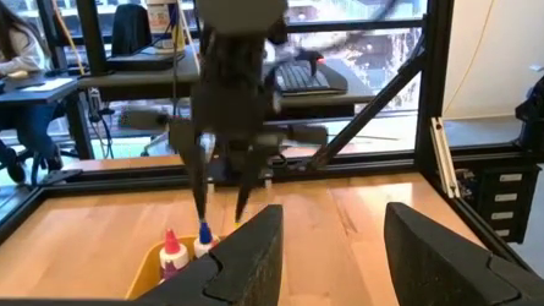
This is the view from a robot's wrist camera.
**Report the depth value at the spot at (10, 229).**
About 0.632 meters from the camera.

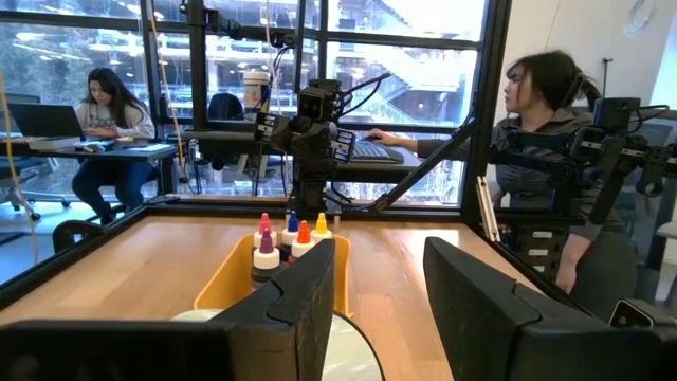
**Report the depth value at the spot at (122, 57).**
About 2.968 meters from the camera.

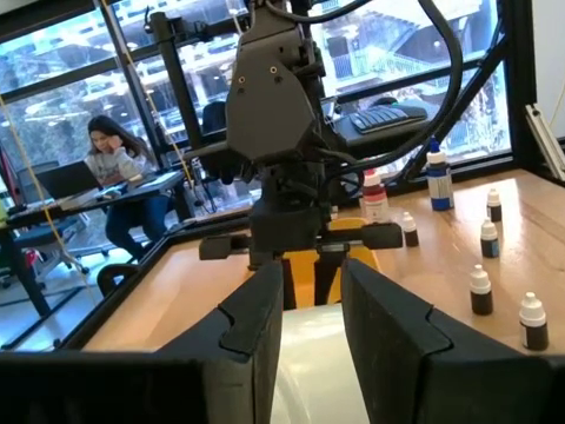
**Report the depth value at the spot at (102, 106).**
About 3.339 meters from the camera.

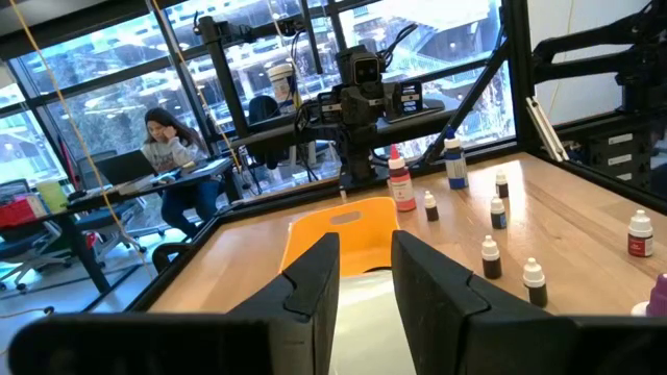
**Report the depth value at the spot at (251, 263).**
About 0.620 meters from the camera.

